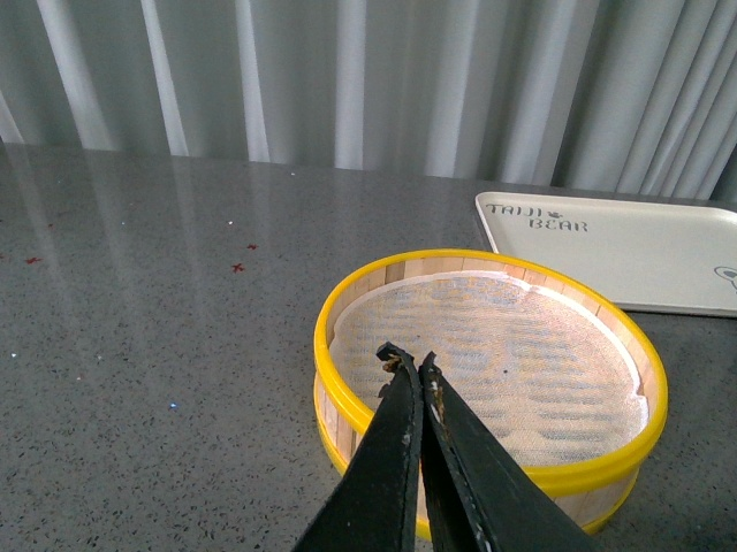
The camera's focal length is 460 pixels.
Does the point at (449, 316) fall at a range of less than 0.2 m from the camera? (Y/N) N
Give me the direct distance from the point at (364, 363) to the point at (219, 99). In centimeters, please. 59.2 cm
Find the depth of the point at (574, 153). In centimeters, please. 73.1 cm
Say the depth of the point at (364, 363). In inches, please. 12.6 in
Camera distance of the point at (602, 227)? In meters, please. 0.615 m
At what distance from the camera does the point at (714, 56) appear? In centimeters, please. 59.8 cm
